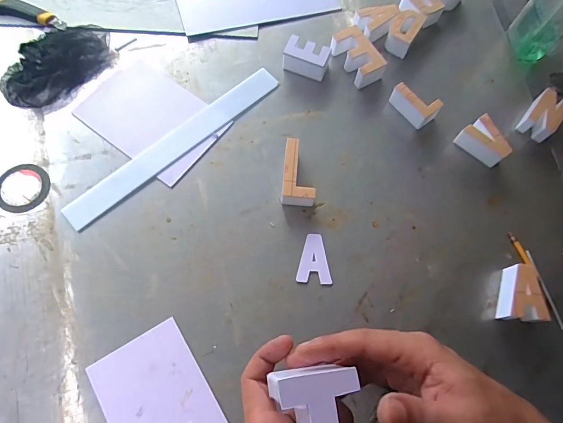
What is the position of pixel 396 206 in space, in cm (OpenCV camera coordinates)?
(20.2, -1.0, 66.5)

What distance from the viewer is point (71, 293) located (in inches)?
23.43

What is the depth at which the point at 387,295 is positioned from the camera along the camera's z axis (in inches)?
23.91

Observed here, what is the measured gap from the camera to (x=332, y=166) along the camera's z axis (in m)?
0.69

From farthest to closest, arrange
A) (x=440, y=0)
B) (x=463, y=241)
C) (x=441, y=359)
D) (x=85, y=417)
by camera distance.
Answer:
(x=440, y=0), (x=463, y=241), (x=85, y=417), (x=441, y=359)

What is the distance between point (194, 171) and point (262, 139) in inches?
5.45

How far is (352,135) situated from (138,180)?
401 mm

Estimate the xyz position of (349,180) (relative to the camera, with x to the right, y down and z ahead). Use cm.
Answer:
(12.2, -5.6, 68.3)

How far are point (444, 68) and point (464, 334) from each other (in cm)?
53.3

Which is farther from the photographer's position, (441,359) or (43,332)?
(43,332)

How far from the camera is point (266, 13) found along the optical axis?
0.80 m

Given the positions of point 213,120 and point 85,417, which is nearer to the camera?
point 85,417

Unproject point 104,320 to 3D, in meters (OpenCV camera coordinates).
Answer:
(-0.274, 0.168, 0.586)

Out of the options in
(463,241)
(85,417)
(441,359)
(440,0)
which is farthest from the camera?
(440,0)

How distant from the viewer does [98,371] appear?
1.833 ft

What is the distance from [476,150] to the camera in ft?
2.27

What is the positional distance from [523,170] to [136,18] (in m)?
0.82

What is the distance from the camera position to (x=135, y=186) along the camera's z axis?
0.66m

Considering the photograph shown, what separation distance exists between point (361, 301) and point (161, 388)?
1.077 feet

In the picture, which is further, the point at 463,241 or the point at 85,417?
the point at 463,241

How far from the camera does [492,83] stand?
788 millimetres

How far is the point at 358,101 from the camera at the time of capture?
2.474ft

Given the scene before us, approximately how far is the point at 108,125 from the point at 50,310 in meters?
0.33
